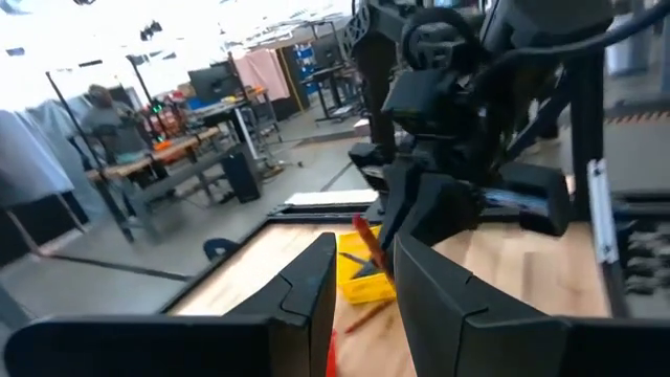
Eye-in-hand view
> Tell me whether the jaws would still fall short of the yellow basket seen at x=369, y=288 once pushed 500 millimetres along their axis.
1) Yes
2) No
2)
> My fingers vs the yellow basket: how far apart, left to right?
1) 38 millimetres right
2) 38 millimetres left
1)
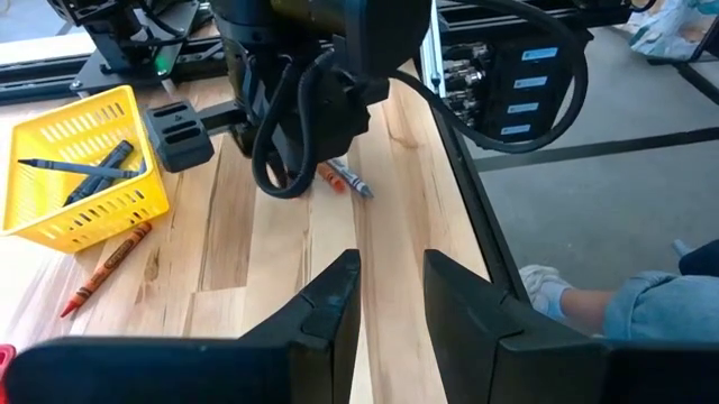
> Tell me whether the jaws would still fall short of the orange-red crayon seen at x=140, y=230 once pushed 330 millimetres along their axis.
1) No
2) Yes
1)
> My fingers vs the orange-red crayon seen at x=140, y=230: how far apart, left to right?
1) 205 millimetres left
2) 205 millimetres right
1)
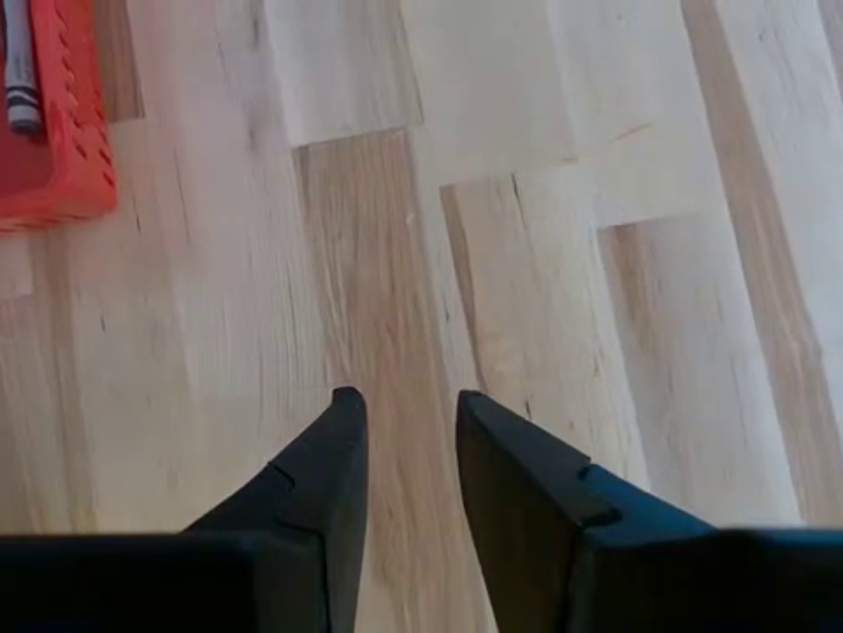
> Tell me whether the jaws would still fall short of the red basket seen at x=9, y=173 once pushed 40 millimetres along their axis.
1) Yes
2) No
1)
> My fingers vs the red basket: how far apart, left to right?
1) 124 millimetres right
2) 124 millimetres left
2)
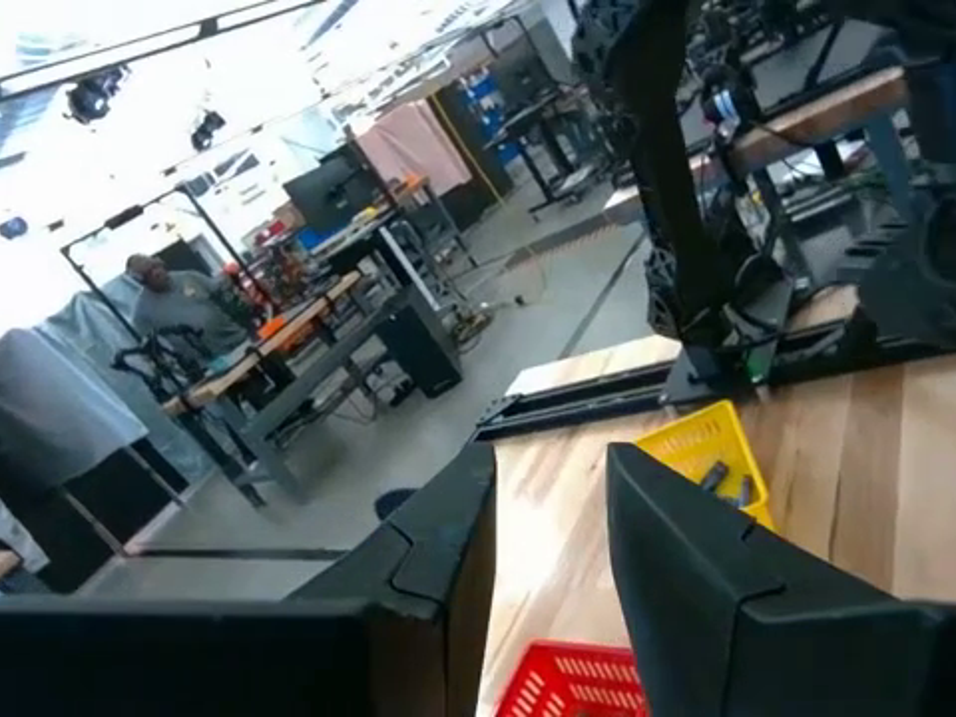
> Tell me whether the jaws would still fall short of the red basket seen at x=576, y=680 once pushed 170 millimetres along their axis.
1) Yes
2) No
1)
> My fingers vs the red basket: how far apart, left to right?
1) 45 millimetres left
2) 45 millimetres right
2)
